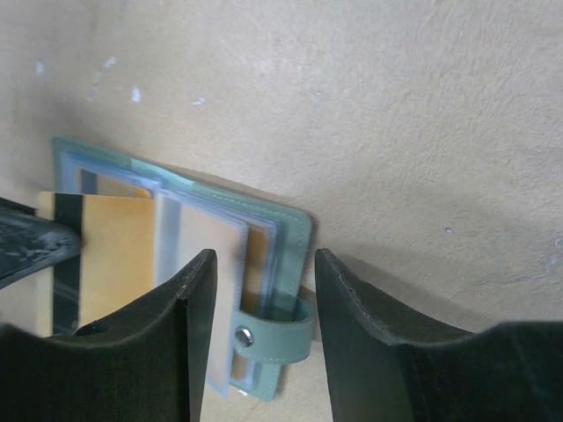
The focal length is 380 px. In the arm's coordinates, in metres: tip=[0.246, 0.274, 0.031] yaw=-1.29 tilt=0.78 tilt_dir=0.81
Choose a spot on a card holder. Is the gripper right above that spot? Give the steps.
Card holder: pixel (271, 327)
Spot straight below the gripper: (286, 242)
Gap right in the image: about 0.000 m
Gap up in the image: about -0.034 m
Image right, in the arm's axes = (cos(yaw), sin(yaw)) = (cos(-1.29), sin(-1.29)) = (0.277, -0.961)
Image up, in the arm's axes = (-sin(yaw), cos(yaw)) = (0.961, 0.277)
Move = gap right * image right + gap up * image up = 0.000 * (0.277, -0.961) + (-0.034) * (0.961, 0.277) = (-0.033, -0.009) m
New position = tip + move = (0.246, 0.274) + (-0.033, -0.009) = (0.213, 0.265) m
Distance to move = sqrt((-0.033)^2 + (-0.009)^2) = 0.034 m
Lined up (within 0.02 m)? 0.034 >= 0.02, so no
